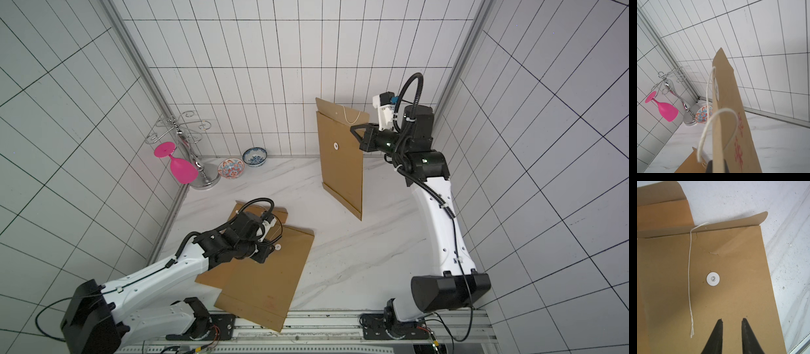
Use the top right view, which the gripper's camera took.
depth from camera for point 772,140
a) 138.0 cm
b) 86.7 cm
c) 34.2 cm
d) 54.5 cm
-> d
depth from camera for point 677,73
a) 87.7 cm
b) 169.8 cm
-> a
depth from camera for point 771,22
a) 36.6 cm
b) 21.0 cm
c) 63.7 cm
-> a
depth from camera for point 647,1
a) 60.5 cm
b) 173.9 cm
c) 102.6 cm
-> a
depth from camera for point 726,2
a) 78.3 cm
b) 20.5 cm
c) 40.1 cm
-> c
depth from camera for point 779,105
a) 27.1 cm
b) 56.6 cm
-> b
